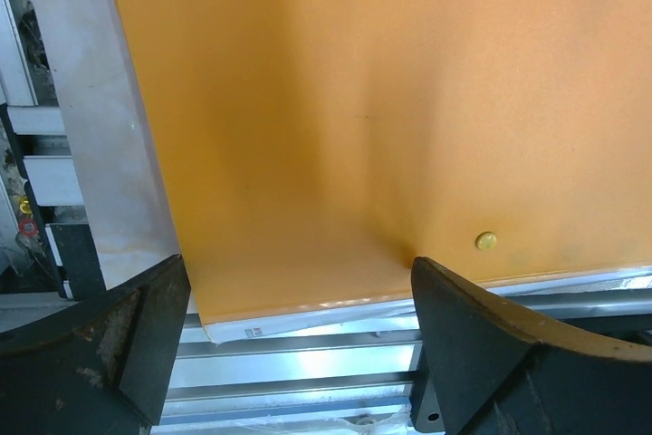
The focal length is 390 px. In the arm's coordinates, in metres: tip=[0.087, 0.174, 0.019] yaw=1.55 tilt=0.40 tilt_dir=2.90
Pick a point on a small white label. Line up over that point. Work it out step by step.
Small white label: at (254, 332)
Where the gripper would land: (299, 268)
Error right in the image: about -0.018 m
Error up in the image: about -0.029 m
Image right, in the arm's axes = (cos(yaw), sin(yaw)) = (cos(1.55), sin(1.55)) = (0.021, 1.000)
Image up, in the arm's axes = (-sin(yaw), cos(yaw)) = (-1.000, 0.021)
Move = error right * image right + error up * image up = -0.018 * (0.021, 1.000) + (-0.029) * (-1.000, 0.021) = (0.029, -0.019) m
New position = tip + move = (0.087, 0.174) + (0.029, -0.019) = (0.116, 0.155) m
Length of the move = sqrt(0.029^2 + (-0.019)^2) = 0.035 m
Already lined up (within 0.02 m)? 0.035 >= 0.02, so no
